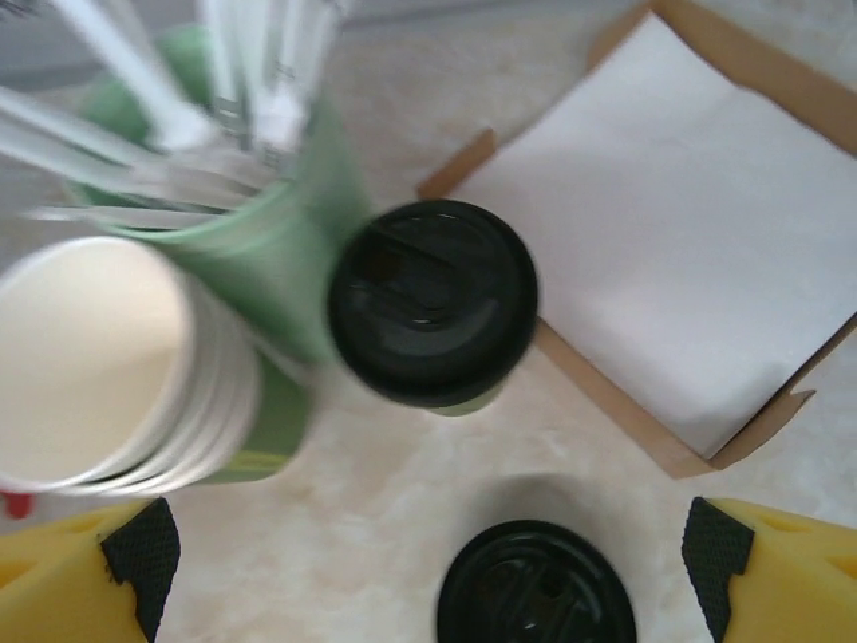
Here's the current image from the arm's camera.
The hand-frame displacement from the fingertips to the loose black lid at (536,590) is 5.1 centimetres to the right, 14.7 centimetres down and 10.0 centimetres forward.
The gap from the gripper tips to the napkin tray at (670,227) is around 26.9 centimetres.
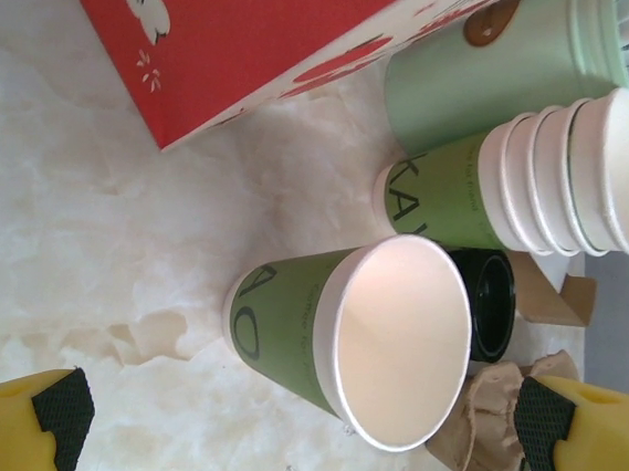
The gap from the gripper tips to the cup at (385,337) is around 14.8 centimetres.
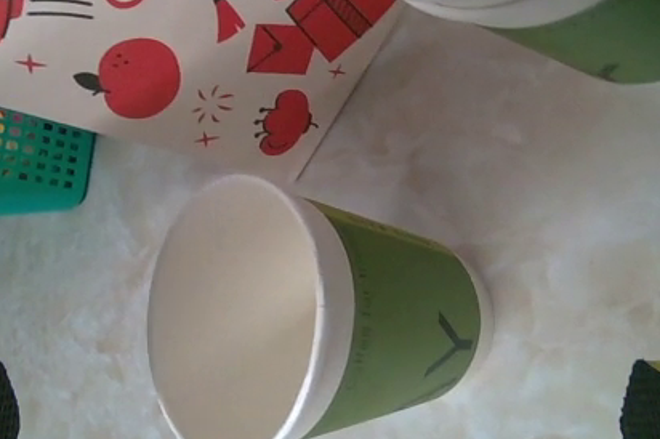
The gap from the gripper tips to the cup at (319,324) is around 7.2 centimetres.
